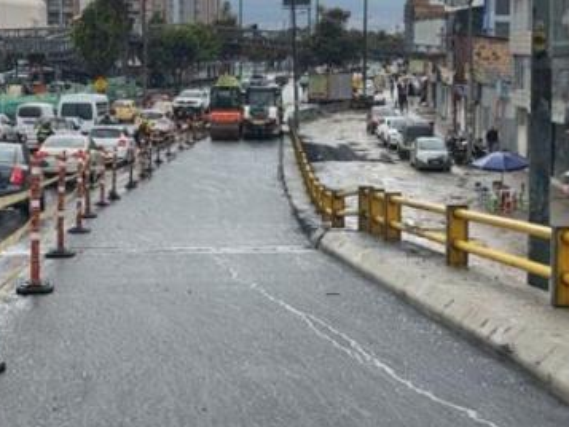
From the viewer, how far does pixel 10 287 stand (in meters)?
12.8

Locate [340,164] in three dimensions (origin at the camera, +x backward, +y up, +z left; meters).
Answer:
(-53.68, 2.09, -2.36)

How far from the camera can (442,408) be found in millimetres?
7475

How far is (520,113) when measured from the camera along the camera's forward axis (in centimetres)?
5678

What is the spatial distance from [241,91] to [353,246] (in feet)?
159

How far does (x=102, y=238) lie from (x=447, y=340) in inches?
406

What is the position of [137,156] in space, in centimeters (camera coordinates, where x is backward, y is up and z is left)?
(-3853, 176, 455)

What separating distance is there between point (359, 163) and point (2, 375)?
155 ft

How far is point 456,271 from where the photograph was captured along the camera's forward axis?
12.9 m

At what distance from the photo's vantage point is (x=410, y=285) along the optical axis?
12.4 metres

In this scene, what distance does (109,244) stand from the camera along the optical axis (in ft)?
59.9

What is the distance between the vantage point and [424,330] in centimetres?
1037

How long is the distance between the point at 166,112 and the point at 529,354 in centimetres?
6064

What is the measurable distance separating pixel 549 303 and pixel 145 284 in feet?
15.1

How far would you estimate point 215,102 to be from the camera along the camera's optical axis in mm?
63402

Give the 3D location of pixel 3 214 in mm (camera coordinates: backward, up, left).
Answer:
(-23041, -17, 5227)

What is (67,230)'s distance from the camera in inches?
813
